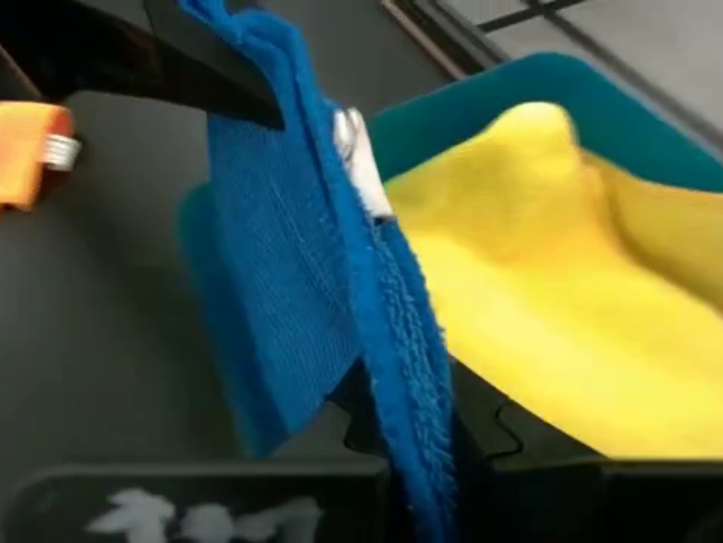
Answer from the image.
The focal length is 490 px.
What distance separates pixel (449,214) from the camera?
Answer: 24.1 centimeters, roughly.
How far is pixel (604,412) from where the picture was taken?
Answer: Around 18.7 centimeters.
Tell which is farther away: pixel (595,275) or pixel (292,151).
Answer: Pixel (595,275), I'd say.
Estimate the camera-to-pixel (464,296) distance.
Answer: I'd estimate 22.1 centimeters.
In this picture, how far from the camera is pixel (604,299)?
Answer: Maybe 22.2 centimeters.
